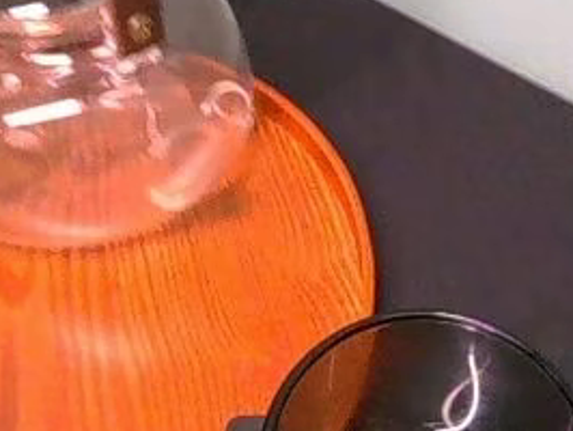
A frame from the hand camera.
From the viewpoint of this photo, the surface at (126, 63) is 30.4 cm away.
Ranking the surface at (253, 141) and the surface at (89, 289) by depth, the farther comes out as the surface at (253, 141).
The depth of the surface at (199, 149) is 31.4 cm.
